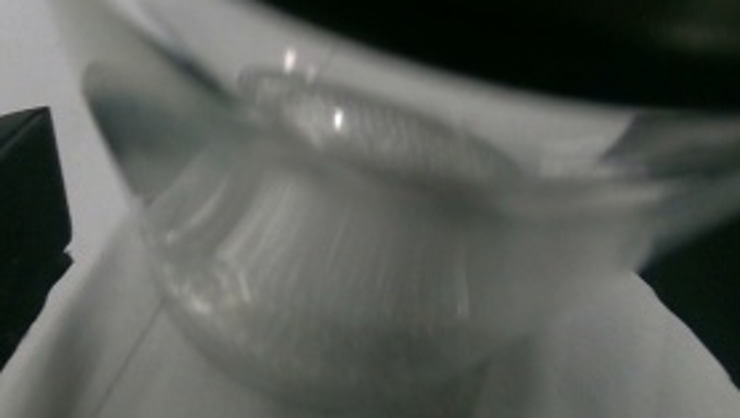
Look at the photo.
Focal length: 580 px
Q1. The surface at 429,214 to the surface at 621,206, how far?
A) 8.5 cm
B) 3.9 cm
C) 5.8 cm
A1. B

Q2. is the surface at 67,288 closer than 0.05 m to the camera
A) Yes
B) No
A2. B

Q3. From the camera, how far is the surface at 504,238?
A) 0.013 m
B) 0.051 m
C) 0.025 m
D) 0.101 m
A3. D

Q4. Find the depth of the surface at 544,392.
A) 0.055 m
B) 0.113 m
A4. B

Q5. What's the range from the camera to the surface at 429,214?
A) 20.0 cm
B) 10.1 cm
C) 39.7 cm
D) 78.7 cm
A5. B

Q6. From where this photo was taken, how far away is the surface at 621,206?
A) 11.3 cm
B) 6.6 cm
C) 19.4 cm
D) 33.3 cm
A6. A

